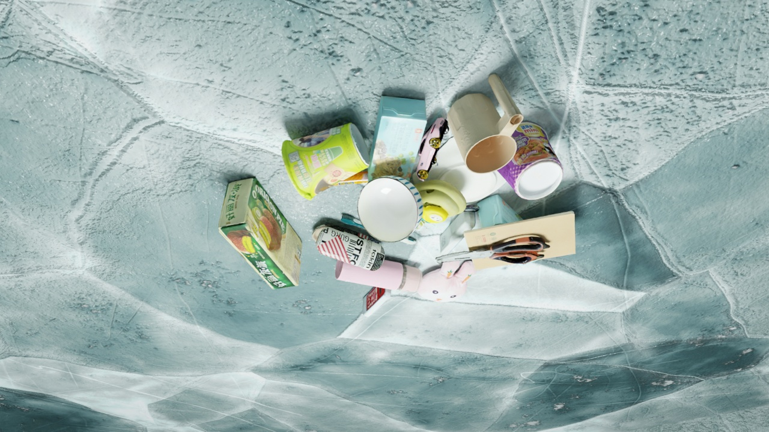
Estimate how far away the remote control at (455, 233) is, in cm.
115.7
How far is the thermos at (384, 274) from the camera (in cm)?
128.5
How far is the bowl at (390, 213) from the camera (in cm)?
97.0
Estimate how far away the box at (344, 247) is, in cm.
119.4
